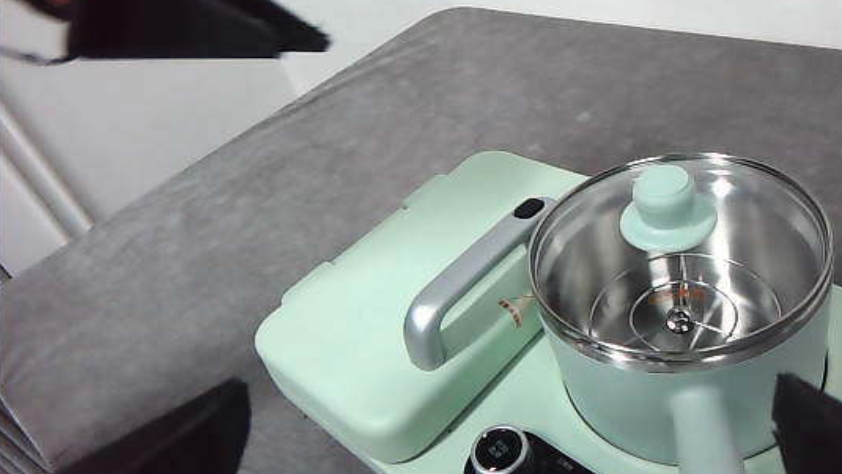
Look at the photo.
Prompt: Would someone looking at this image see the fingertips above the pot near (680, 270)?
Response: no

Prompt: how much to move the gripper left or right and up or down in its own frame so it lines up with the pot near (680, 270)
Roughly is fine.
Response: 9 cm to the right, then 9 cm down

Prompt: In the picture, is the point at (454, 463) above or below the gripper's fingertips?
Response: below

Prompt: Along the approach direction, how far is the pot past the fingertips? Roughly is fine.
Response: 26 cm

